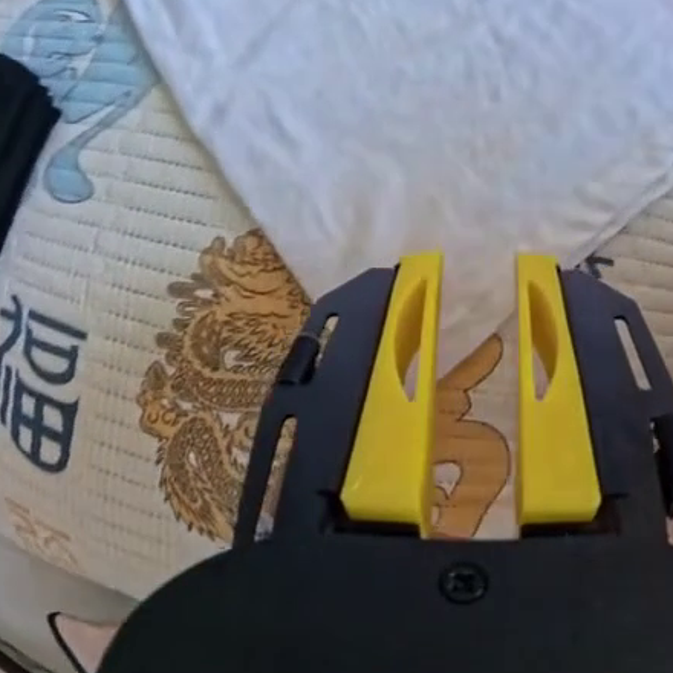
Operator: Give me the depth of point (586,129). Use a full sentence.
Robot: Looking through the camera, point (586,129) is about 16.3 centimeters away.
Operator: When you look at this photo, can you tell me which of the two, point (254,6) or point (320,422), is positioned farther away from the camera that took it? Use a full sentence.
Robot: Between point (254,6) and point (320,422), the object deeper in the scene is point (254,6).
Operator: Camera-to-point (615,75) range? Use a full sentence.
Robot: Point (615,75) is at a depth of 15.8 centimeters.
Operator: Does point (390,422) or point (369,219) sit farther from the camera? Use a full sentence.
Robot: Of point (390,422) and point (369,219), the camera is farther from point (369,219).
Operator: Depth estimate for point (185,395), please. Use a full sentence.
Robot: Point (185,395) has a depth from the camera of 19.6 centimeters.
Operator: Distance of point (254,6) relative to point (185,395)? Tell me briefly.
Robot: Straight-line distance, point (185,395) to point (254,6): 18.8 centimeters.
Operator: distance between point (390,422) and point (320,422)? Use a full sentence.
Robot: Measured point to point, point (390,422) and point (320,422) are 1.3 centimeters apart.
